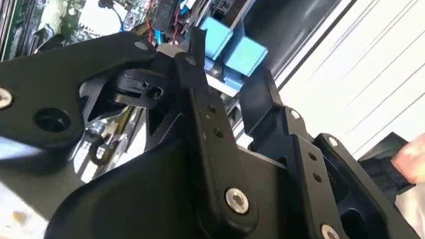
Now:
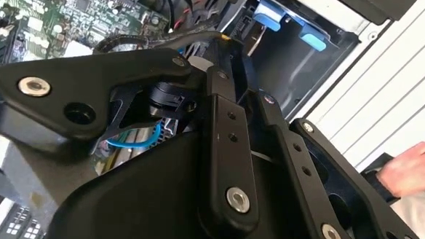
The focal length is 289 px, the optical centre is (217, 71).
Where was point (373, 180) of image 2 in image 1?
[388, 165]
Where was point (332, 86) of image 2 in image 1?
[346, 11]
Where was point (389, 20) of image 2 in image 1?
out of view
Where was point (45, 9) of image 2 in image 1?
out of view
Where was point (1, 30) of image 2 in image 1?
out of view
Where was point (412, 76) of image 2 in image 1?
out of view
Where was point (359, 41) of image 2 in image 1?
out of view
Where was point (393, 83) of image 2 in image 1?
[410, 51]
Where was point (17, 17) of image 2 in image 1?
out of view
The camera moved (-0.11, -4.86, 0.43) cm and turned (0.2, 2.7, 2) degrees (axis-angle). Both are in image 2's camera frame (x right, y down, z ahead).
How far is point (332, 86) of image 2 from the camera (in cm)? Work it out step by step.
Match in image 1: (346, 11)
Lens distortion: small
With the camera's turn undone = (346, 11) rotated by (-0.2, -2.7, -2) degrees = (328, 9)
Parallax in y = 9 − 86 = -77 px
Pixels from centre = 9 − 71 = -62 px
Depth = (focal length × move down − pixels from centre × move ahead) ÷ parallax = (289 × (-4.86) − (-62) × 0.43) ÷ (-77) = (-1404.54 − (-26.66)) ÷ (-77) = -1377.88 ÷ (-77) = 17.9 cm
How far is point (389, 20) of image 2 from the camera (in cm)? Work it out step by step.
Match in image 1: out of view, so can't triangulate
Depth by eye ≈ 15.4 cm
